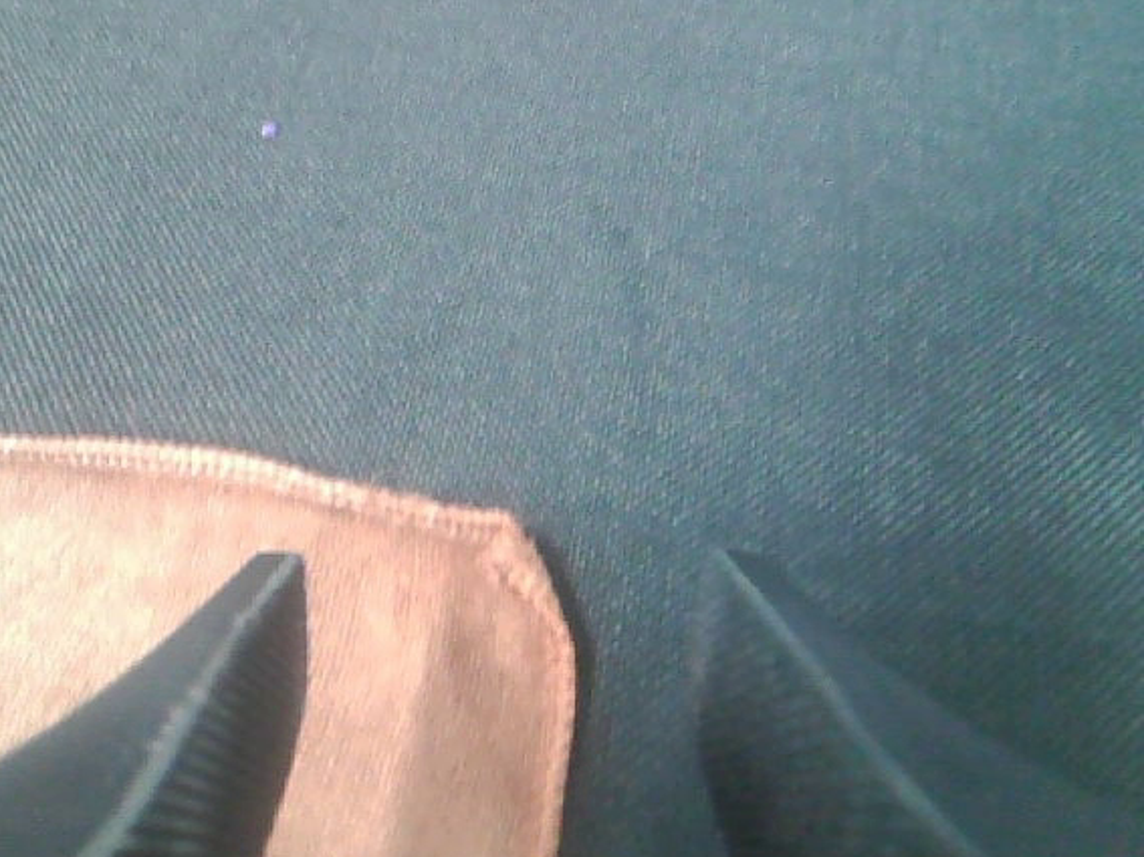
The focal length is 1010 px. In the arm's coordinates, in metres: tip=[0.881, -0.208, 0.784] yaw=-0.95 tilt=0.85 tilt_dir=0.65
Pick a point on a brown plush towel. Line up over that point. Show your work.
Brown plush towel: at (25, 565)
Spot straight below the gripper: (501, 674)
Gap right in the picture ≈ -0.073 m
Gap up in the picture ≈ 0.018 m
Picture right, in the arm's axes = (cos(yaw), sin(yaw)) = (cos(-0.95), sin(-0.95)) = (0.582, -0.813)
Picture up, in the arm's axes = (-sin(yaw), cos(yaw)) = (0.813, 0.582)
Move = gap right · picture right + gap up · picture up = -0.073 · (0.582, -0.813) + 0.018 · (0.813, 0.582) = (-0.028, 0.070) m
New position = tip + move = (0.881, -0.208) + (-0.028, 0.070) = (0.853, -0.138) m
Length of the move = √((-0.028)² + 0.070²) = 0.075 m
Already lined up (within 0.02 m)? 0.075 ≥ 0.02, so no
